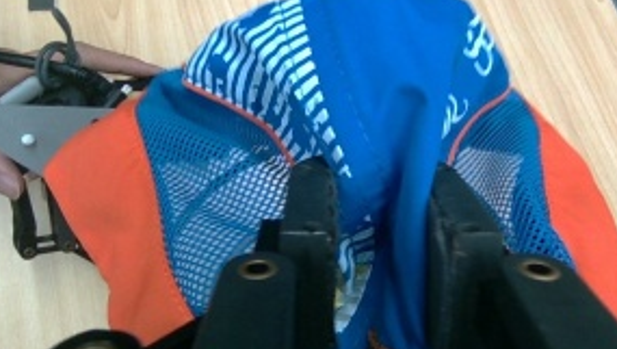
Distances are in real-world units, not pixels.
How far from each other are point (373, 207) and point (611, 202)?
0.386m

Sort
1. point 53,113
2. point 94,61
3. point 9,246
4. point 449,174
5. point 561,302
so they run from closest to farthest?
point 561,302, point 449,174, point 53,113, point 94,61, point 9,246

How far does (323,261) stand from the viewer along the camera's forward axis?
0.254ft

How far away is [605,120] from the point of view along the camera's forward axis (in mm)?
415

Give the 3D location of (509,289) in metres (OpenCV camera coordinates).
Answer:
(0.029, 0.017, 0.067)

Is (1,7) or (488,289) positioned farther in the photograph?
(1,7)

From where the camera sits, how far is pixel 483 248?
74 millimetres

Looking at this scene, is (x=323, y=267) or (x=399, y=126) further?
(x=399, y=126)

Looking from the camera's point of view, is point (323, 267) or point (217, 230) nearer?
point (323, 267)

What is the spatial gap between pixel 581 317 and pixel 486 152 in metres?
0.079

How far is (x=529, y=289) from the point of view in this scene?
0.065 metres

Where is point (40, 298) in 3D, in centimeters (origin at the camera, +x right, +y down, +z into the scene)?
(-18.9, 8.7, 34.1)

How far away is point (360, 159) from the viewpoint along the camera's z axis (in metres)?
0.097

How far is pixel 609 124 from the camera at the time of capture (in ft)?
1.358

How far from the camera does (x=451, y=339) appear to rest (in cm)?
7.9

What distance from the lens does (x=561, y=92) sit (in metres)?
0.419

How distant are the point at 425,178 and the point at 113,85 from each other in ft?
0.749

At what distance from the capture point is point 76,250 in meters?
0.316

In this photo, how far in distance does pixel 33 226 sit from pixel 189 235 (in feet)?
0.701

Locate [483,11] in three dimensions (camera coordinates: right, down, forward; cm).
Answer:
(16.7, -15.5, 43.7)

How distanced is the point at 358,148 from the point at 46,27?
0.395 meters

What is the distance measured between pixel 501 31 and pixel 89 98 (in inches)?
14.11

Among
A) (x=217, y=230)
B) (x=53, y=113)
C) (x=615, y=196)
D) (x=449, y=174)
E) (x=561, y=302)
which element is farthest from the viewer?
(x=615, y=196)
